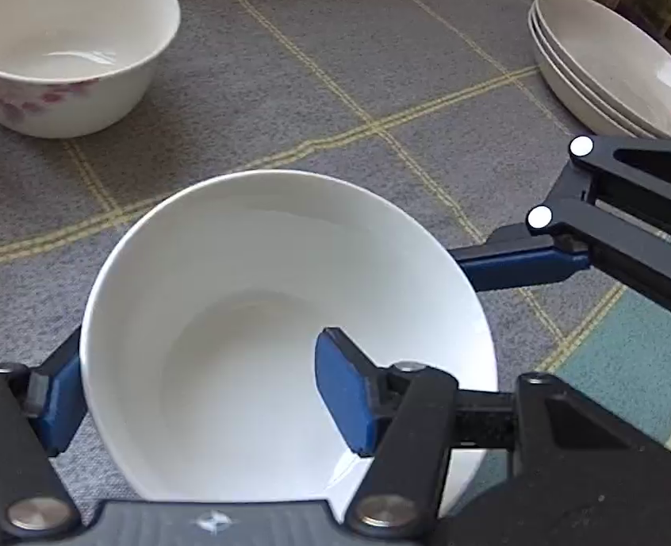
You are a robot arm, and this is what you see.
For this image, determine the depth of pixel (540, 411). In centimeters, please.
It's roughly 9.2 cm from the lens.
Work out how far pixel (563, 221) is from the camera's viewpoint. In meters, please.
Close to 0.161 m.
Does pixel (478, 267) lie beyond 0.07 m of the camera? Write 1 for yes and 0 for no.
1
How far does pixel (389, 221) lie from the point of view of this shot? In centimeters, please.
The camera is 17.6 cm from pixel (389, 221).
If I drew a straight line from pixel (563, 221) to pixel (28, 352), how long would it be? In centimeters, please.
18.1 cm
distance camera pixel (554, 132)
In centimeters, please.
38.6 cm or so.
